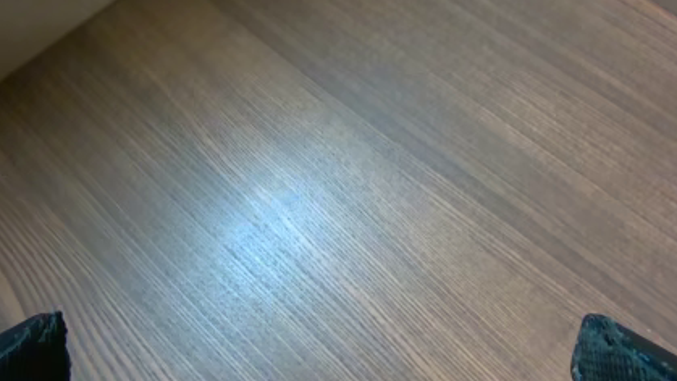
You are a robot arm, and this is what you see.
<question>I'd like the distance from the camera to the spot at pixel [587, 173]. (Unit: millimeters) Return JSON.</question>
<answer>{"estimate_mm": 418}</answer>
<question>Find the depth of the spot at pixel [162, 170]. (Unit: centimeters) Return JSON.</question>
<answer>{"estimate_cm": 42.7}</answer>
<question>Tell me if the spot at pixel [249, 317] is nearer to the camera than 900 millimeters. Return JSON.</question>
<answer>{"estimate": true}</answer>
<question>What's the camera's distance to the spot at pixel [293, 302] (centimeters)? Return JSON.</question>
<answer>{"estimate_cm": 38.6}</answer>
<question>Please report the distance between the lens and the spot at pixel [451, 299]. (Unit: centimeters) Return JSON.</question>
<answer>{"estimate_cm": 38.5}</answer>
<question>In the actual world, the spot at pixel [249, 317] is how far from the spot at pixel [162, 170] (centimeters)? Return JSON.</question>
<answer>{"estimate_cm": 14.1}</answer>
